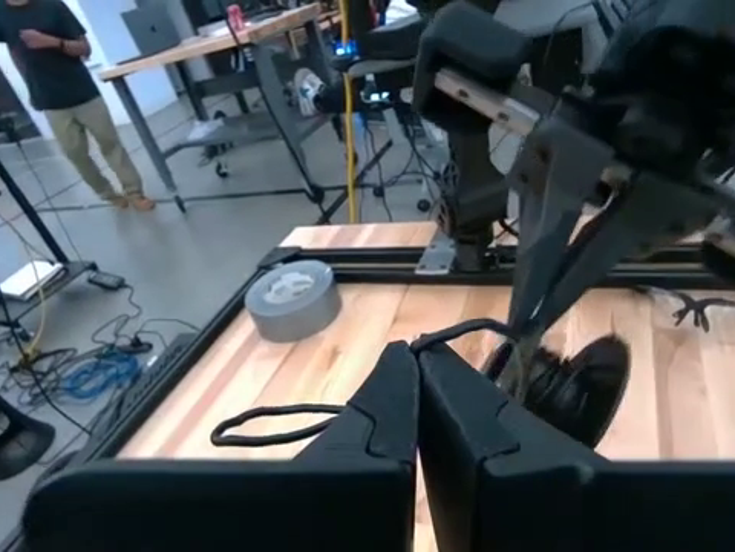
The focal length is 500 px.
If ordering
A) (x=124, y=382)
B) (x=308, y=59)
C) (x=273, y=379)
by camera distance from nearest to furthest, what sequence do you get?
1. (x=273, y=379)
2. (x=124, y=382)
3. (x=308, y=59)

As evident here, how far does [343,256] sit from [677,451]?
0.55 m

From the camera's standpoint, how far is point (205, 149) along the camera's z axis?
4251 millimetres

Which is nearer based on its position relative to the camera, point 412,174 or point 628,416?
point 628,416

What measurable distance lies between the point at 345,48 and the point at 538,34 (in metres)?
0.39

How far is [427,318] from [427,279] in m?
0.08

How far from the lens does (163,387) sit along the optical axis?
26.55 inches

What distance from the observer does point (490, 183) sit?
0.62 metres

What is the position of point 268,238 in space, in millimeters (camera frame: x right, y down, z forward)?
(-549, -208, 2755)

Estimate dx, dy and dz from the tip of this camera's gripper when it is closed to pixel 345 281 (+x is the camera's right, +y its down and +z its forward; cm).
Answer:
(-4.5, -1.1, 68.7)

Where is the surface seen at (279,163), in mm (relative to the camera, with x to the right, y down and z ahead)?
(-666, -849, 3748)

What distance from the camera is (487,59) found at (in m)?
0.19

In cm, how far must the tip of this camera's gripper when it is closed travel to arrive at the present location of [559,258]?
10.6

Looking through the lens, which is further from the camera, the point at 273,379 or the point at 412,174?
the point at 412,174

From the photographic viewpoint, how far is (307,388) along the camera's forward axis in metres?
0.62

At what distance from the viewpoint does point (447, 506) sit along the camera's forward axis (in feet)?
0.25

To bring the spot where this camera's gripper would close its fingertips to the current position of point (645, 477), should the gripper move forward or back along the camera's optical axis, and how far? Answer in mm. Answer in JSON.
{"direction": "back", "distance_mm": 75}

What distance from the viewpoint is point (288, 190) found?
3250 mm

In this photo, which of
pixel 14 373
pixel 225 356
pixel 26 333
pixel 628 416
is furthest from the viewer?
pixel 26 333

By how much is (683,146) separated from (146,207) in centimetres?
378.7

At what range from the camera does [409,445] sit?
62 mm

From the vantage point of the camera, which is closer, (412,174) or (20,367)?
(20,367)

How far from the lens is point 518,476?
0.05 metres

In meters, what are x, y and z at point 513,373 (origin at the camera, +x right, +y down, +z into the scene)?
(0.054, 0.036, 0.184)

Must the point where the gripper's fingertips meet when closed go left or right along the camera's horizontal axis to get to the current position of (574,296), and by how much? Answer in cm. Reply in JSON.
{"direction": "right", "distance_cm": 6.9}

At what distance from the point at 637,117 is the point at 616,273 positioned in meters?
0.48

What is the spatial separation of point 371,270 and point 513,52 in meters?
0.60
